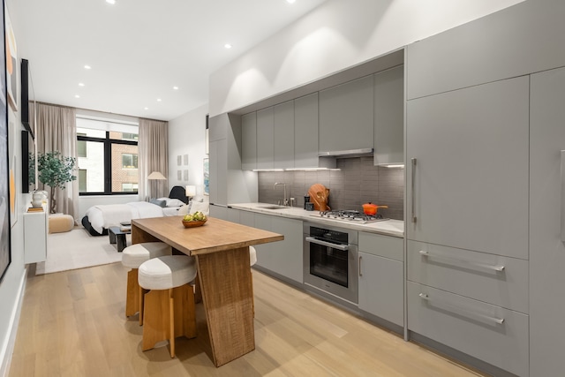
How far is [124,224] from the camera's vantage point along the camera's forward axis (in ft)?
17.2

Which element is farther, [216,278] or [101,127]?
[101,127]

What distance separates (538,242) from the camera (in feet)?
5.36

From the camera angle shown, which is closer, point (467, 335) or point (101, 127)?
point (467, 335)

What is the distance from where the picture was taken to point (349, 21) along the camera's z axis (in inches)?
106

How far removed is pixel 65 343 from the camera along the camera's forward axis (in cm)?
221

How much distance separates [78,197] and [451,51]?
8.79m

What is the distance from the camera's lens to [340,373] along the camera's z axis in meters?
1.87

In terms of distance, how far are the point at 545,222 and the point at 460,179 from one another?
495 millimetres

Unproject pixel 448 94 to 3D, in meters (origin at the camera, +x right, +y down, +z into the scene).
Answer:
(1.14, -0.65, 2.00)

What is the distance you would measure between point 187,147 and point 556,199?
776cm

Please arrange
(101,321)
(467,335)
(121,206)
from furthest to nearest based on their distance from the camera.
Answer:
(121,206) → (101,321) → (467,335)

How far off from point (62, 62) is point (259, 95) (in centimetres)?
341

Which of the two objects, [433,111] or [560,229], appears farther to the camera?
[433,111]

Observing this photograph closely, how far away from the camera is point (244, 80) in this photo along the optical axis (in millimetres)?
4078

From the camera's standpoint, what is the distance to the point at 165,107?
7.46m

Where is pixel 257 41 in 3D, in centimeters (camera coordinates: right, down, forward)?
(-33, -194, 384)

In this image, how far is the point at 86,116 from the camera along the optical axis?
783cm

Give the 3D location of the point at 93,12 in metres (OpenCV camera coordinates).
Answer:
(-2.13, -1.97, 3.26)

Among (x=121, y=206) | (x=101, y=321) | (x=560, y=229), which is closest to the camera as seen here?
(x=560, y=229)

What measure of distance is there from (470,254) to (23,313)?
3788 mm

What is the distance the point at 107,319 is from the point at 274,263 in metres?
1.79

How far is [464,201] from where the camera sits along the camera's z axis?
76.0 inches
